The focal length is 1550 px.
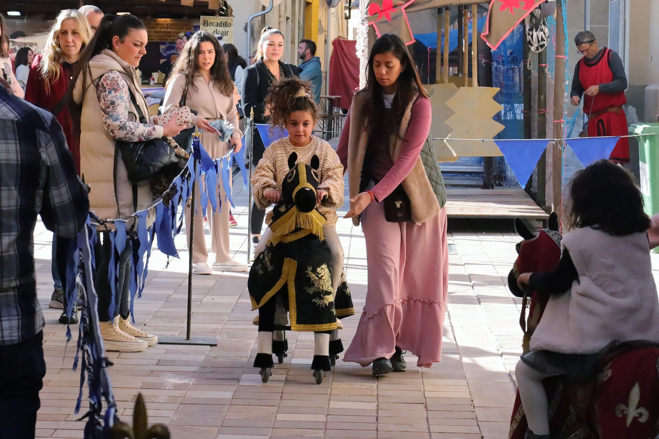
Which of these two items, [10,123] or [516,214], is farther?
[516,214]

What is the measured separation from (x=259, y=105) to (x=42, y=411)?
25.8 feet

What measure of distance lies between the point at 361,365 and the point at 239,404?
3.43 feet

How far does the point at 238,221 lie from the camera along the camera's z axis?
1805 cm

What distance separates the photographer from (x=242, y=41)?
1184 inches

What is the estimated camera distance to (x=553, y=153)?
17.0 m

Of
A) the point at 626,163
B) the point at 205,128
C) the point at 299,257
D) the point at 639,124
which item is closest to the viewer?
the point at 299,257

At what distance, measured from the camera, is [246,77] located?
577 inches

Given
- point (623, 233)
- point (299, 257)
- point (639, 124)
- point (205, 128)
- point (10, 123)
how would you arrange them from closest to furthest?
point (10, 123), point (623, 233), point (299, 257), point (205, 128), point (639, 124)

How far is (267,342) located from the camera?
816 centimetres

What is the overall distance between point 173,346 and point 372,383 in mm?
1652

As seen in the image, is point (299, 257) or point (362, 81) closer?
point (299, 257)

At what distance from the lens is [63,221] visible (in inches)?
176

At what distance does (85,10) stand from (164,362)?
3.92 meters

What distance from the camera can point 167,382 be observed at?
823 cm

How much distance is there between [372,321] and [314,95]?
4.13 feet

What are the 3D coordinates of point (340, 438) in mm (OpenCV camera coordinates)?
(51, 974, 6923)

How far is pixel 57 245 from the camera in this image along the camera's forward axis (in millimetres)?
5132

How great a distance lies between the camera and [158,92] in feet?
79.7

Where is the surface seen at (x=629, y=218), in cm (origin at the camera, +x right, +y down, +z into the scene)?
(106, 0, 547)

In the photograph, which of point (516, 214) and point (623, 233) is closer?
point (623, 233)

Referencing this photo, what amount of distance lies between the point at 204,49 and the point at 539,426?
283 inches

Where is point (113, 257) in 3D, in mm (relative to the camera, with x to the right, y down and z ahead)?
(-1200, 209, 8634)
